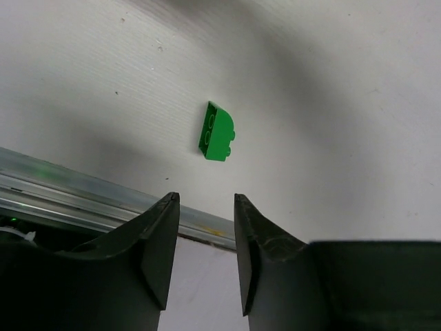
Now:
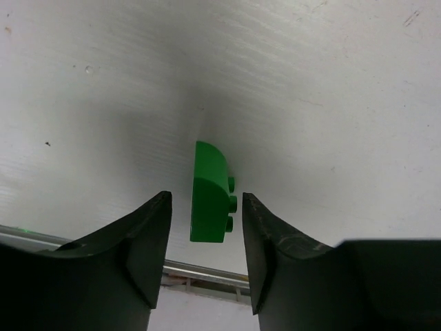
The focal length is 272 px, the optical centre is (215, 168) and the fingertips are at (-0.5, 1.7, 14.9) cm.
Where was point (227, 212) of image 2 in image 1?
[229, 140]
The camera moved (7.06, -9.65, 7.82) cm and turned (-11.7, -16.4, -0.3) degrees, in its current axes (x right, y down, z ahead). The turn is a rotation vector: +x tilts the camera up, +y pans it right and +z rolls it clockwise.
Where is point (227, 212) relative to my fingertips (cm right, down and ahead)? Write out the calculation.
Same point in image 1: (229, 140)
Lens distortion: small
Without the rotation = (229, 140) rotated by (11.7, 16.4, 0.3) degrees = (314, 78)
Parallax in y = 78 - 212 = -134 px
Pixels from centre = 78 - 168 = -90 px
Depth = (focal length * move down - pixels from centre * move ahead) / parallax = (272 * (-9.65) - (-90) * 7.82) / (-134) = (-2624.8 - (-703.8)) / (-134) = -1921 / (-134) = 14.3 cm
Right of the camera = (x - centre x) * depth / focal length = (227 - 215) * 14.3 / 272 = 0.6 cm
Down from the camera = (y - centre y) * depth / focal length = (212 - 168) * 14.3 / 272 = 2.3 cm
From the fingertips = (right, down, depth) - fingertips = (0.6, 2.3, 14.3) - (-0.5, 1.7, 14.9) = (1.1, 0.6, -0.6) cm
Between the fingers? yes
